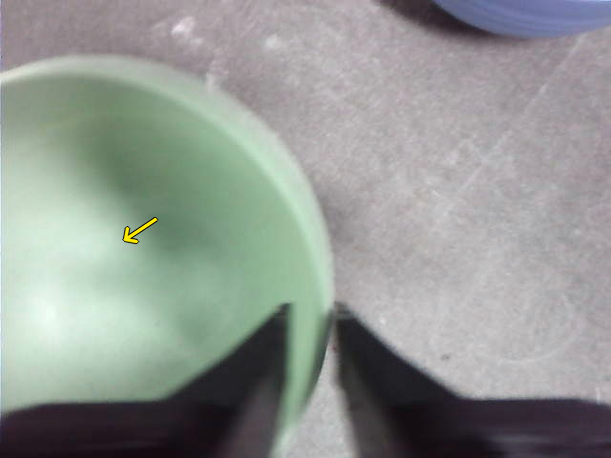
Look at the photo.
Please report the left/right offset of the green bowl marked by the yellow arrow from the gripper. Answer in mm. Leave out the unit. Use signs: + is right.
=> -81
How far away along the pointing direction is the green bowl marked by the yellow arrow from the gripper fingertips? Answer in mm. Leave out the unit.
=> 61
